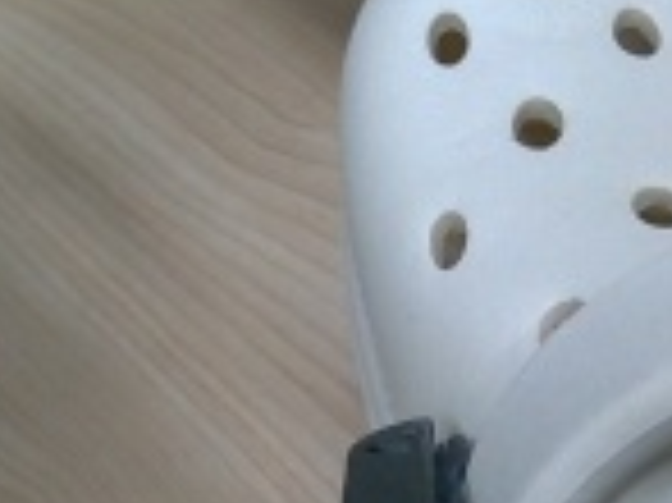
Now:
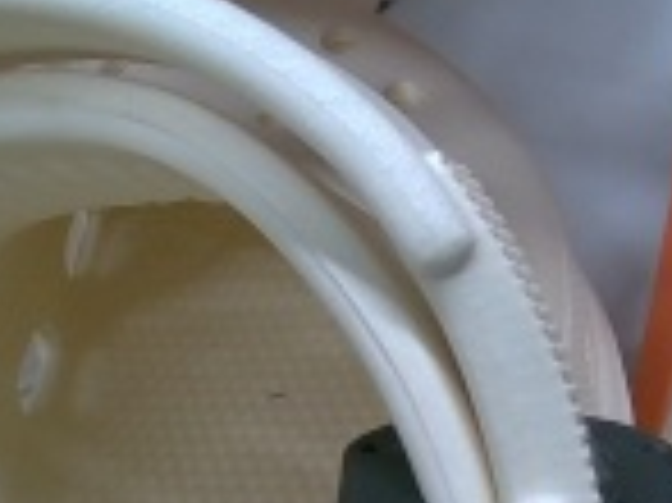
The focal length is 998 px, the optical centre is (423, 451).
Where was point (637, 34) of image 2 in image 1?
out of view
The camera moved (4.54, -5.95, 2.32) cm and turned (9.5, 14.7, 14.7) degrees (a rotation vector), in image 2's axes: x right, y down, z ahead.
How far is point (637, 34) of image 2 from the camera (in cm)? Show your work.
Same point in image 1: out of view, so can't triangulate
Estimated depth ~ 27.9 cm
